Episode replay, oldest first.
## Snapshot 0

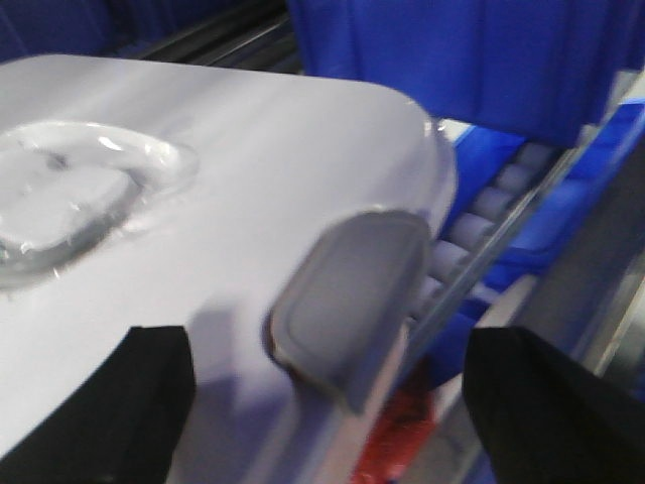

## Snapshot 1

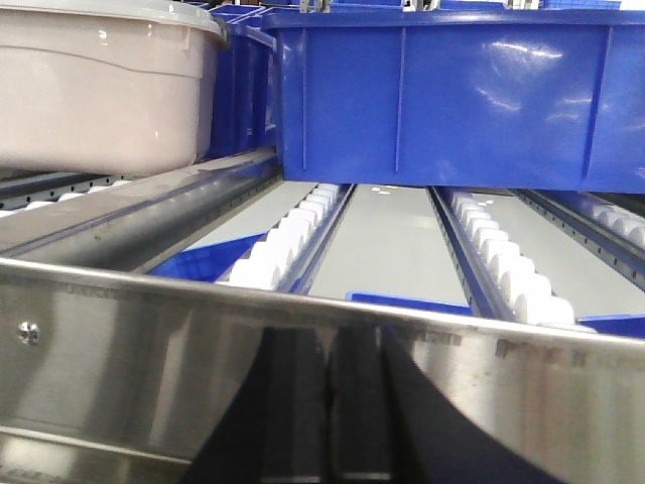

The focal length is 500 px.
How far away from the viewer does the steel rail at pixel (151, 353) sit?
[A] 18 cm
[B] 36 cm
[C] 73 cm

A

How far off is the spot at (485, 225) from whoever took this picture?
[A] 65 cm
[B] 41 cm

B

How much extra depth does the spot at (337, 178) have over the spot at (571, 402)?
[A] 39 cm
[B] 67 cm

A

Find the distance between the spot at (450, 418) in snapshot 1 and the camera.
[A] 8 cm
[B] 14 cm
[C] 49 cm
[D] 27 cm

A

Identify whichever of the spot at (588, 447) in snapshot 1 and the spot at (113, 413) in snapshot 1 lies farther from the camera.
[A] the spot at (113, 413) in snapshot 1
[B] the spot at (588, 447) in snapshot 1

A

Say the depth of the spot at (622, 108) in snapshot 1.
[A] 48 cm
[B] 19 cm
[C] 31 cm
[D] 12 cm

A

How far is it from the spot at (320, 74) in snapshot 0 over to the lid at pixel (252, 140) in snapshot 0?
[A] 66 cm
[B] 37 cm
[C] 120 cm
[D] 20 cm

B

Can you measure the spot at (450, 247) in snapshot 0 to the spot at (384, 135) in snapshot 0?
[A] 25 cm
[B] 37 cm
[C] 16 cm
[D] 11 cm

A

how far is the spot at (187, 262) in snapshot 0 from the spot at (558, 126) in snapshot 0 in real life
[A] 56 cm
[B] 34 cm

B

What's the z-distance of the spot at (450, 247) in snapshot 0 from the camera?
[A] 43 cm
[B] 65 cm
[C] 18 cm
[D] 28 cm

A

